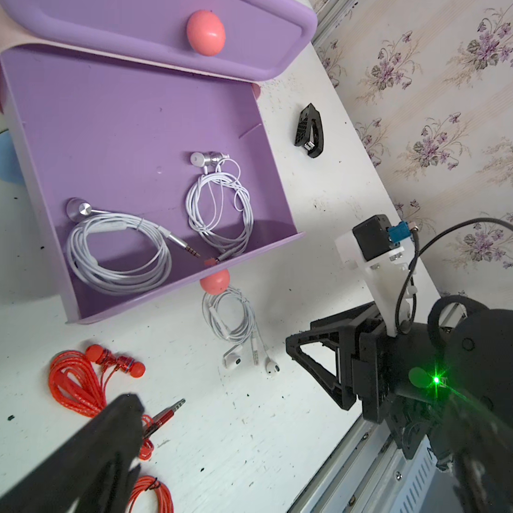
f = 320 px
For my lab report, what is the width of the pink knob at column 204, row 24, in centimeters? 2 cm
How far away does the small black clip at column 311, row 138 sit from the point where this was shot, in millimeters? 581 mm
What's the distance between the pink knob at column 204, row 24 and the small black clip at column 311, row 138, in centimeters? 40 cm
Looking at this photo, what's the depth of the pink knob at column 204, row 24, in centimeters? 19 cm
